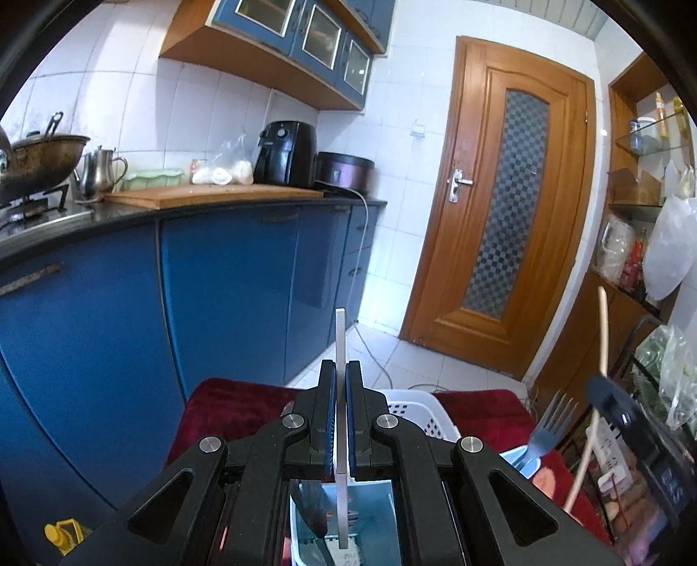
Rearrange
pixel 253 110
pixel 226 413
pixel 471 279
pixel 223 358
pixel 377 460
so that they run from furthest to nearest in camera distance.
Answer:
pixel 471 279 > pixel 253 110 > pixel 223 358 > pixel 226 413 > pixel 377 460

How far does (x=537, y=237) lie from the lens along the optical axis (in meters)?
1.107

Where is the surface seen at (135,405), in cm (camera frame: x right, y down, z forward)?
(-46.9, 24.6, 43.3)

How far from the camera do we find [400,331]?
5.390 feet

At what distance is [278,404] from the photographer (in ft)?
1.165

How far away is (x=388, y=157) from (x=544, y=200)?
0.897 metres

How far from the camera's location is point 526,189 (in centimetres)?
106.0

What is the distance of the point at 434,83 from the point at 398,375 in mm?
1638

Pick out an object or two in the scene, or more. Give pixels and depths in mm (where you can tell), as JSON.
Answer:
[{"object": "slim white chopstick", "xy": [340, 344]}, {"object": "red floral cloth-covered counter", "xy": [227, 405], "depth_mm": 331}, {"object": "steel fork", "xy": [545, 431]}, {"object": "pale blue plastic utensil box", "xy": [375, 514], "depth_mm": 149}]

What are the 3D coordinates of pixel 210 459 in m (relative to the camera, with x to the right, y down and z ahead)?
(-0.039, 0.048, 0.061)

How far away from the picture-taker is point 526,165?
3.331ft

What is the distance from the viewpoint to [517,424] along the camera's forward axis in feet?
1.157

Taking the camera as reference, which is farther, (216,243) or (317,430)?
(216,243)

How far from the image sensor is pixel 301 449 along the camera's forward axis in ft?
0.235

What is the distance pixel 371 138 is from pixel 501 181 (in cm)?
76.7

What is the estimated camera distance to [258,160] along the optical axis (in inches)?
35.59

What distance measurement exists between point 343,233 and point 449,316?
78.7cm

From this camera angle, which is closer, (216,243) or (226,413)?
(226,413)
